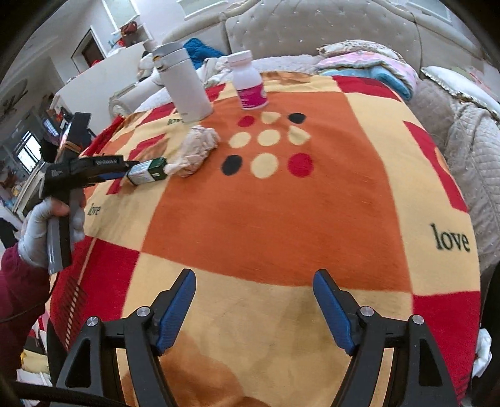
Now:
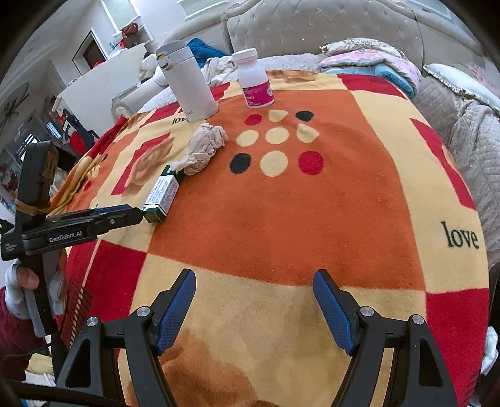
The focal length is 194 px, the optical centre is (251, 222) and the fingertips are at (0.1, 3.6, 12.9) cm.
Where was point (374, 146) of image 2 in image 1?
[364, 149]
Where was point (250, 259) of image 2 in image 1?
[241, 259]
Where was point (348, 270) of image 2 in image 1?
[335, 270]
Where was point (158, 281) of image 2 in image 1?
[151, 279]
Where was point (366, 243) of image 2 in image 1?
[353, 244]
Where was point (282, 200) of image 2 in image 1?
[272, 201]
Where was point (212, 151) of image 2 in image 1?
[205, 153]
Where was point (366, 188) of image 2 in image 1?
[354, 190]
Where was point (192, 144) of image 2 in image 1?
[185, 146]
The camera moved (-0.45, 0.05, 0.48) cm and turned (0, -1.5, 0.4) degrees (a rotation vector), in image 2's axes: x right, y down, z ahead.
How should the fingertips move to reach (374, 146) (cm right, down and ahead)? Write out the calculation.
Same point in image 1: (364, 149)
Lens distortion: too large to triangulate
Depth ≈ 16.6 cm
Right of the camera ≈ 13.3 cm
Down from the camera ≈ -8.2 cm
Offset = (right, down, depth) - fingertips = (13.3, -8.2, 16.6) - (0.1, 3.6, 12.9) = (13.2, -11.8, 3.7) cm
Between the fingers? no
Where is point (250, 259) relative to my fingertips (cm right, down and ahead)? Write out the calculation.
Same point in image 1: (241, 259)
Lens distortion: small
Corrected for the turn = (241, 259) rotated by (0, 1.5, -0.4) degrees = (246, 259)
Shift in x = 246 - 250 = -4 px, too small to triangulate
Depth ≈ 14.8 cm
Right of the camera = (x - centre x) * depth / focal length = (250 - 251) * 14.8 / 194 = -0.1 cm
Down from the camera = (y - centre y) * depth / focal length = (259 - 222) * 14.8 / 194 = 2.8 cm
Offset = (right, down, depth) - fingertips = (-0.1, 2.8, 14.8) - (0.1, 3.6, 12.9) = (-0.2, -0.8, 1.9) cm
Between the fingers? no
